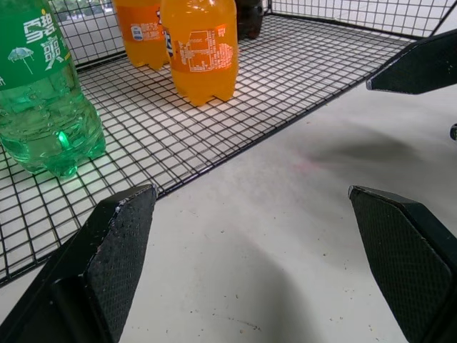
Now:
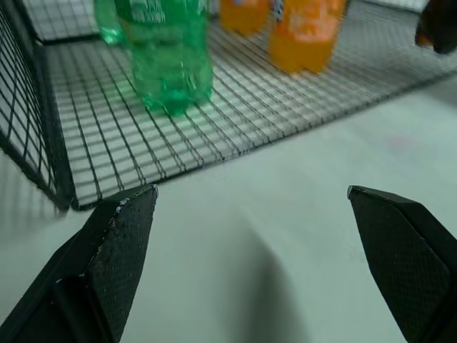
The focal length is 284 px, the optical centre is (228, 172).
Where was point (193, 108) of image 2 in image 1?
[87, 163]
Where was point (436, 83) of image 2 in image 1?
[346, 94]
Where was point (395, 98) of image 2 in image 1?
[304, 117]
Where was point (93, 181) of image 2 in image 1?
out of view
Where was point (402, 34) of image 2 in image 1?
[315, 46]
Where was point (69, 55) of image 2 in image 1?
out of view
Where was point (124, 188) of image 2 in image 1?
out of view
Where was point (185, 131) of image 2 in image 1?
[73, 194]
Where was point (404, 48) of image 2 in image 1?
[316, 60]
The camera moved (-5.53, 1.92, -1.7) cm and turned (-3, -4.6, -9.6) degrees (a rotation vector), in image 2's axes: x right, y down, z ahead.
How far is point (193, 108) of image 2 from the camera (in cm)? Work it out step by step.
Same point in image 1: (87, 163)
Lens distortion: small
Without the rotation = (87, 163) rotated by (3, 4.6, 9.6) degrees = (118, 128)
Parallax in x = 118 - 193 = -75 px
Pixels from centre = 118 - 228 = -110 px
Depth = (focal length * move right - pixels from centre * move ahead) / parallax = (284 * (-5.53) - (-110) * (-1.7)) / (-75) = (-1570.52 - 187) / (-75) = -1757.52 / (-75) = 23.4 cm
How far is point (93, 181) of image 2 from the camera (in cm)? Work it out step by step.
Same point in image 1: out of view, so can't triangulate
Depth by eye ≈ 16.9 cm
